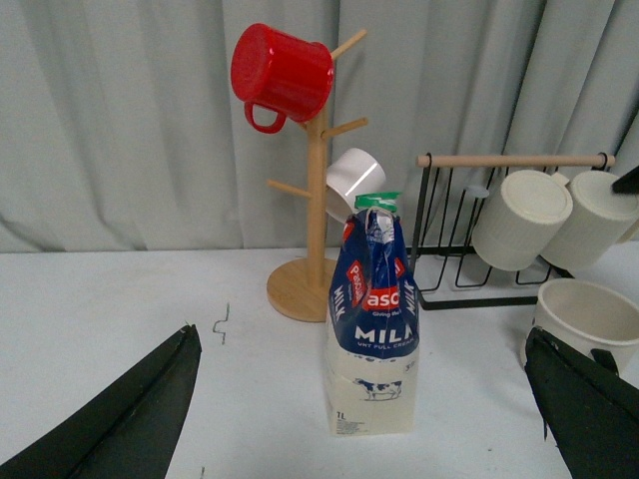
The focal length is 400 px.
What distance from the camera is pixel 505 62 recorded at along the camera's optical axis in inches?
18.40

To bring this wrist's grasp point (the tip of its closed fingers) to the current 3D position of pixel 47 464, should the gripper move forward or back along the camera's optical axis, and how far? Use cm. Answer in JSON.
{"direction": "back", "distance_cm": 4.3}

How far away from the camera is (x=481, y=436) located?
1.152 feet

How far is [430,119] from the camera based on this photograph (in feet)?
1.671

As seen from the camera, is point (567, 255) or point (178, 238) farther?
point (178, 238)

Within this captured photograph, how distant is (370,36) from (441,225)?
27.4cm

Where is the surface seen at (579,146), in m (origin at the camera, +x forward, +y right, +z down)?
(0.536, 0.352, -0.135)

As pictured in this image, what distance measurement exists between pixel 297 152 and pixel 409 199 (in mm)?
178

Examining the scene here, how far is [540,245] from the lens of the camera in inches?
17.09

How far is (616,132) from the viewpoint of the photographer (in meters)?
0.528

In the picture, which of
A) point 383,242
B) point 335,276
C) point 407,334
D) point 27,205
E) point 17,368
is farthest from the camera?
point 27,205

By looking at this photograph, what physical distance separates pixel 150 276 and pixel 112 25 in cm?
30.5

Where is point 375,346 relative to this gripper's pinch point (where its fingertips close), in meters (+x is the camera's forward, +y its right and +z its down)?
(0.176, 0.030, 0.049)

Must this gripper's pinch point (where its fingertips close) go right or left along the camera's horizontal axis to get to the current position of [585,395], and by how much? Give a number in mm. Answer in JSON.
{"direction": "right", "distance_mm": 45}

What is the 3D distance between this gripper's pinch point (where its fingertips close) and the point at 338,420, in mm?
265

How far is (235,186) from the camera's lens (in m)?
0.534

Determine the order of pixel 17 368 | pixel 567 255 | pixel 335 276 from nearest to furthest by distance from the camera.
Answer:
1. pixel 335 276
2. pixel 17 368
3. pixel 567 255

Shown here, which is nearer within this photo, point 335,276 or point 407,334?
point 407,334

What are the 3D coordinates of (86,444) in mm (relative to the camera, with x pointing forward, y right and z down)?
(62, -37, 31)

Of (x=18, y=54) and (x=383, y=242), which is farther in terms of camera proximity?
(x=18, y=54)

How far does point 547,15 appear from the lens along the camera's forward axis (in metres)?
0.441

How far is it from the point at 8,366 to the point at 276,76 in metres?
0.400

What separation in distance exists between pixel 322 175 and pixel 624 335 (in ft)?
1.100

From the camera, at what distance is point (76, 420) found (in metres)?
0.067

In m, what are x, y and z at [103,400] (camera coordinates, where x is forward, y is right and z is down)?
(0.072, -0.039, 0.028)

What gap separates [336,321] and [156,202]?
351mm

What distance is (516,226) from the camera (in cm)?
41.5
